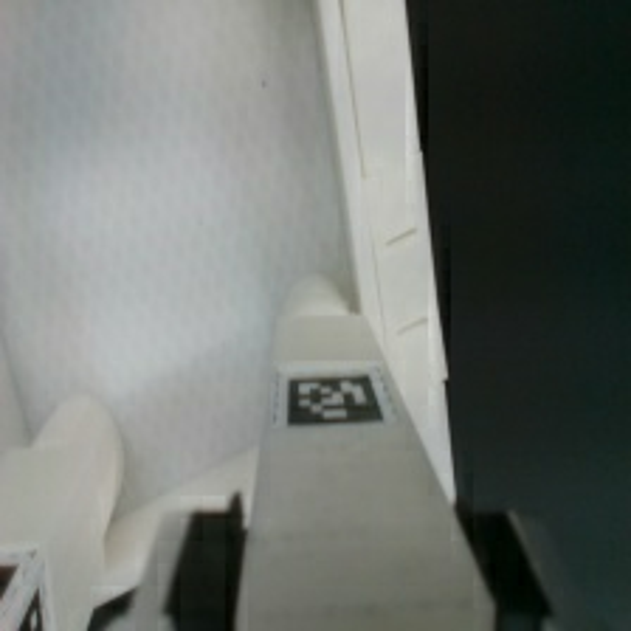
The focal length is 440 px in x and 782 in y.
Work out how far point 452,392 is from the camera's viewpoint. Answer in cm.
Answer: 20.3 centimeters or so.
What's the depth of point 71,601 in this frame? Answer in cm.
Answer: 14.1 centimeters.
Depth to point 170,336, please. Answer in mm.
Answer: Depth: 184 millimeters.
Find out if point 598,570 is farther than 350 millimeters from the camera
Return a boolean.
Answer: false
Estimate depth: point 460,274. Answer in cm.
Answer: It's roughly 19.4 centimeters from the lens.
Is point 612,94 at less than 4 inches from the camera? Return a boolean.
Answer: false
